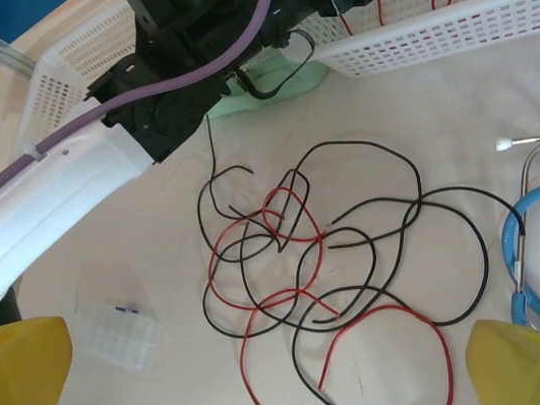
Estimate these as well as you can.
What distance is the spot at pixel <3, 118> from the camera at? 84.5 cm
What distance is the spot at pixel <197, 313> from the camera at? 49.3 cm
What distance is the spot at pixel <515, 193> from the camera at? 34.3 cm
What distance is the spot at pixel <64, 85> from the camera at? 79.6 cm
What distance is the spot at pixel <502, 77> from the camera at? 37.7 cm
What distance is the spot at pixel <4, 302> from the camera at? 32.9 cm
